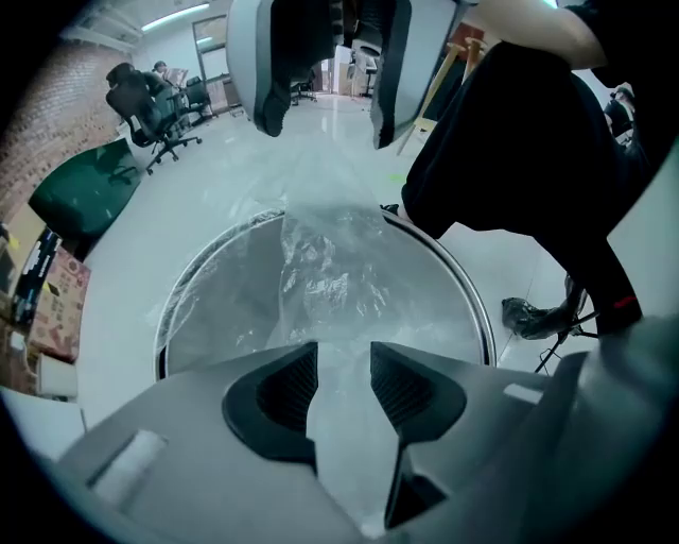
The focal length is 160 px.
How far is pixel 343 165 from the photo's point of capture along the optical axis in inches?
30.77

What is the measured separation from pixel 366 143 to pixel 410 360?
1345mm

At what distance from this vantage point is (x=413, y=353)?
0.240 ft

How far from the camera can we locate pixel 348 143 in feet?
3.205

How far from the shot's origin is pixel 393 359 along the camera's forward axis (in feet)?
0.242

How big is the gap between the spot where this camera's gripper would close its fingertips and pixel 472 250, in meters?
0.671

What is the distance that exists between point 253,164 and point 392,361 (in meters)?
1.078

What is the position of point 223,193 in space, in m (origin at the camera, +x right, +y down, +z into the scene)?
(-0.556, -0.345, 0.616)

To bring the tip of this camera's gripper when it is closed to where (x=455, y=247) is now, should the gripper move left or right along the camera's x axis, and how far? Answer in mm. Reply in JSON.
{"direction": "right", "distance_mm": 424}

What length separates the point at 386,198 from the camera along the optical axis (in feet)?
2.194

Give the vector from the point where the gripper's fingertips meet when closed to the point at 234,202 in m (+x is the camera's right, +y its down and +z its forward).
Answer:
(-0.461, -0.329, 0.472)

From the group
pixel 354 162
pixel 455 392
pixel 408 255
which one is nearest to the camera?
pixel 455 392

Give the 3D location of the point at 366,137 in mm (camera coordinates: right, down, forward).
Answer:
(203, -1052, 1086)

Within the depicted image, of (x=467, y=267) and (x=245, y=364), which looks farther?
(x=467, y=267)

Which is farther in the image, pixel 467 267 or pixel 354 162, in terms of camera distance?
pixel 354 162

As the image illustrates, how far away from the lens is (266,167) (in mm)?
733

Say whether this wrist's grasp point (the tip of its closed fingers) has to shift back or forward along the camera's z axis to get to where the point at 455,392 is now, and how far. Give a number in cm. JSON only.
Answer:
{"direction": "back", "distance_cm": 7.1}

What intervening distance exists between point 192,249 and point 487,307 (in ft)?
3.421

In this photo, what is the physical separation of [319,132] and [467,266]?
4.620 ft

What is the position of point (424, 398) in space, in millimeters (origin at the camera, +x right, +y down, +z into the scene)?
(33, 53, 49)

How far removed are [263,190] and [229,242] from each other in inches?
24.68

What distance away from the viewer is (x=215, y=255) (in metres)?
0.123

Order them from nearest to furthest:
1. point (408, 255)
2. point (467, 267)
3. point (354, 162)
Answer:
point (408, 255) → point (467, 267) → point (354, 162)

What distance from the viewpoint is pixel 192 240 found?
0.476m

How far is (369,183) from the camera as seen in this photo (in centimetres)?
71.8

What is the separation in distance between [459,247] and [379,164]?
2.141 feet

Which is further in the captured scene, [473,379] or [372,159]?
[372,159]
